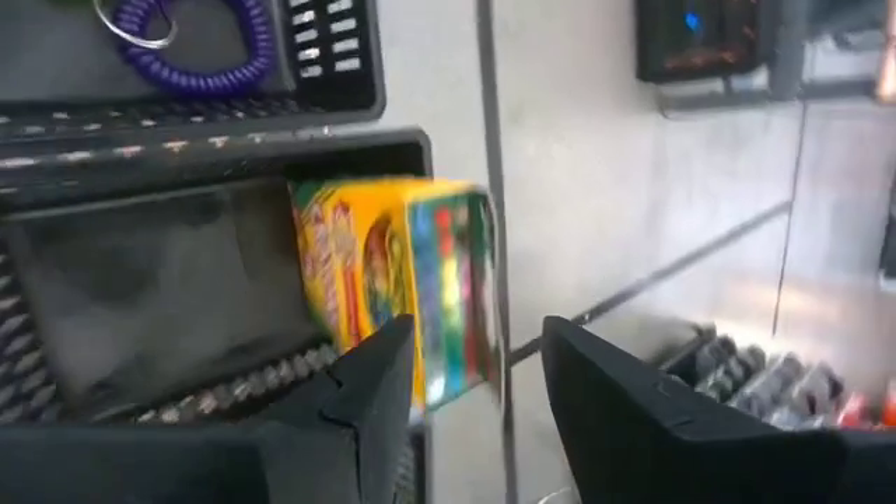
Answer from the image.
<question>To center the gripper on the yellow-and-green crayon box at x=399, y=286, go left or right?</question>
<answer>left</answer>
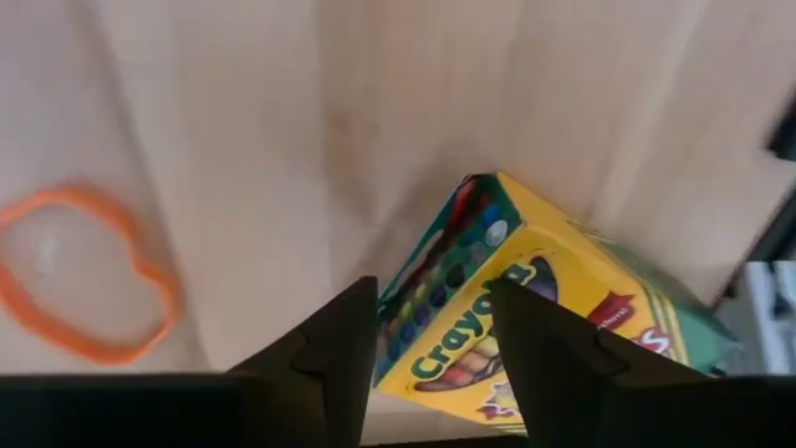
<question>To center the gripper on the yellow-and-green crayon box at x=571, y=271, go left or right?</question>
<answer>right</answer>
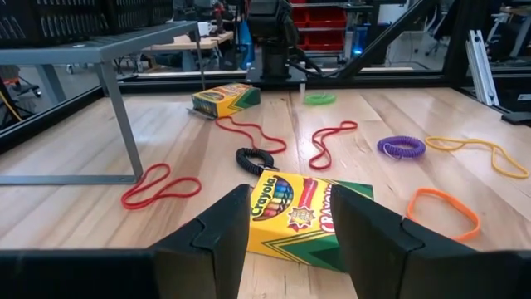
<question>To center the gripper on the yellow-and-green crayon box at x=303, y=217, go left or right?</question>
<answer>right</answer>
